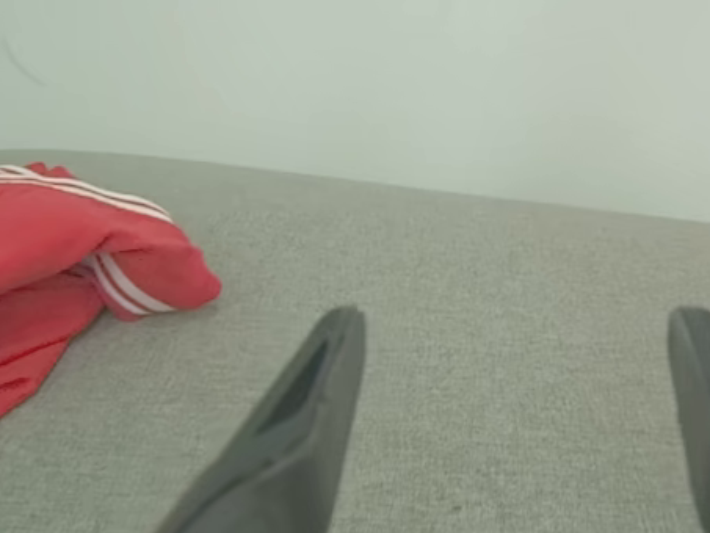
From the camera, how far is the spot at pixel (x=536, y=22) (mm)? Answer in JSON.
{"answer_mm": 558}
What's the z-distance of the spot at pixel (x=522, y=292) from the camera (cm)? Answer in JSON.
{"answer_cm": 35.7}
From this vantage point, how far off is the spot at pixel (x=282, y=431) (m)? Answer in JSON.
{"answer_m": 0.085}
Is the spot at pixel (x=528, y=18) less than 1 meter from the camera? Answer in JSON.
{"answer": true}
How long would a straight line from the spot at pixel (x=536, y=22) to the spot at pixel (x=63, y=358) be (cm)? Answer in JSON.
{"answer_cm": 40.9}
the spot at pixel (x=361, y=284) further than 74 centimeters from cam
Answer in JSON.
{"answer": false}
